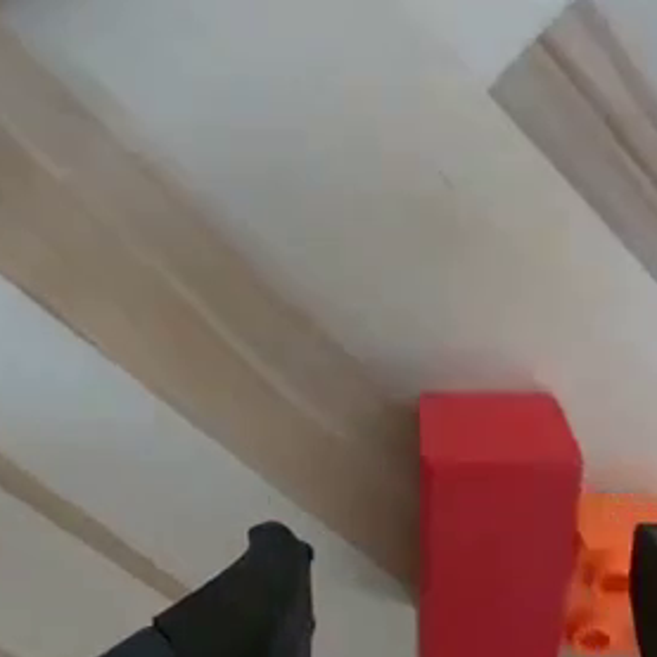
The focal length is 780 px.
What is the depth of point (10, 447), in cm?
17.1
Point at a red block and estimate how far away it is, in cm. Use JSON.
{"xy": [501, 454], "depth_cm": 13.9}
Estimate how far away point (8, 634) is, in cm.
19.8
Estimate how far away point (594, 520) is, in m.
0.17
